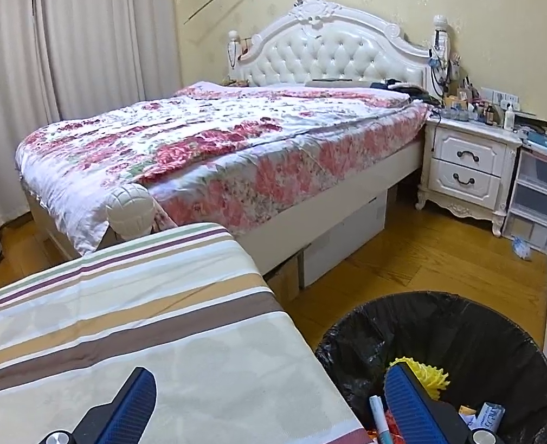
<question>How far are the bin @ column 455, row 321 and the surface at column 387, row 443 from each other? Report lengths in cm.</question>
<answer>17.5</answer>
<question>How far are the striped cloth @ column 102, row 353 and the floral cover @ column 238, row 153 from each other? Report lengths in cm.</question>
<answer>64.2</answer>
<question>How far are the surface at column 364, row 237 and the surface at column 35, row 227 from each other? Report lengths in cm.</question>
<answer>237.7</answer>
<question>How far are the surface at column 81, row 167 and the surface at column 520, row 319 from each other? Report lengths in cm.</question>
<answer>159.4</answer>
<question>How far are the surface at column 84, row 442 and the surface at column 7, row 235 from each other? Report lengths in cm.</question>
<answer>295.1</answer>
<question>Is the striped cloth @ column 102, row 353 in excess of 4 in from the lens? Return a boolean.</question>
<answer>true</answer>
